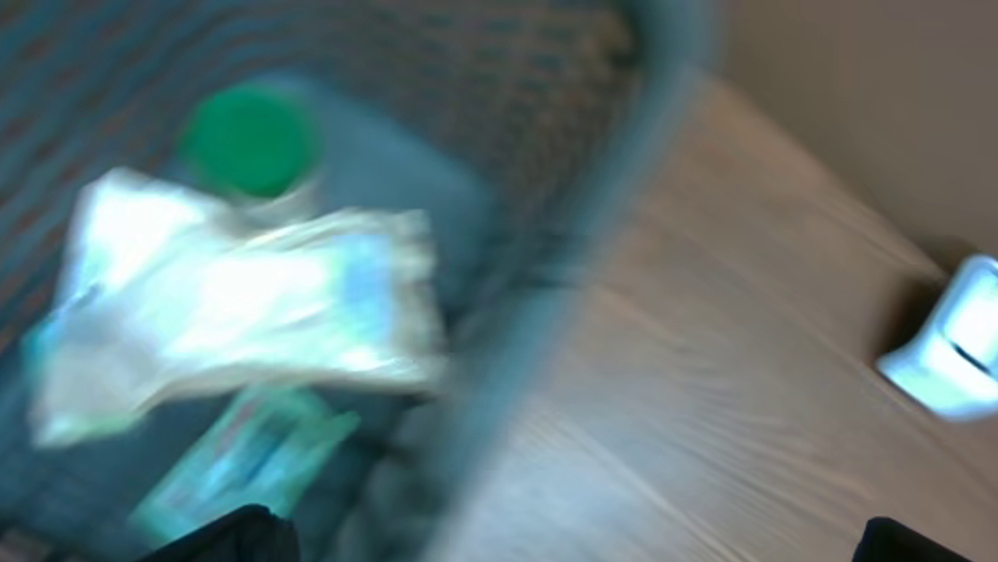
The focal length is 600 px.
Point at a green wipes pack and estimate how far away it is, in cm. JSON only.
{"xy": [255, 461], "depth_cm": 38.3}
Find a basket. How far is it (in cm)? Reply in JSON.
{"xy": [496, 103], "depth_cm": 40.2}
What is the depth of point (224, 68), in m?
0.42
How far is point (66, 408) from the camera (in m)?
0.35
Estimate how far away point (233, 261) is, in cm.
38.2
